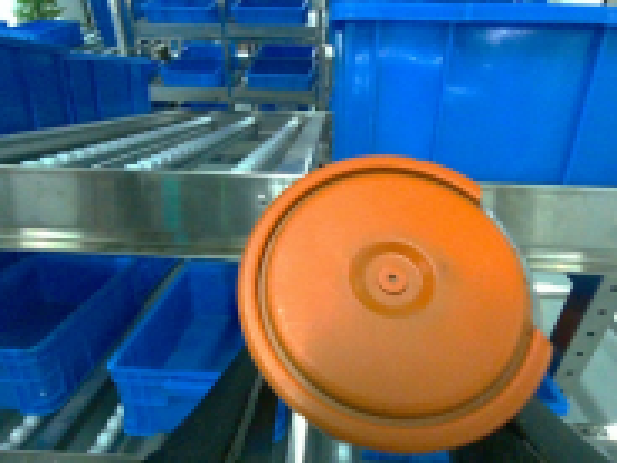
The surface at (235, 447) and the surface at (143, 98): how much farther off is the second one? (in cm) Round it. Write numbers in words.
one hundred ten centimetres
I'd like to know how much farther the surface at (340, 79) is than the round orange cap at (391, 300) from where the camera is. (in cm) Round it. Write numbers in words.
thirty-one centimetres
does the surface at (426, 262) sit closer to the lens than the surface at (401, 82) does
yes
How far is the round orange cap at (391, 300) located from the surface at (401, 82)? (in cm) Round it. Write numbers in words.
thirty-four centimetres
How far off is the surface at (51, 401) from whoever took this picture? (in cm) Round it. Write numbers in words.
seventy-six centimetres
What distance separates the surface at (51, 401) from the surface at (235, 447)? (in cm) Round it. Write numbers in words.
ninety-one centimetres
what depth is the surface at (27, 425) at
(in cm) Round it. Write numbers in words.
seventy-four centimetres
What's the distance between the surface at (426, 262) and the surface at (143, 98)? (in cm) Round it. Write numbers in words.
one hundred twenty-nine centimetres
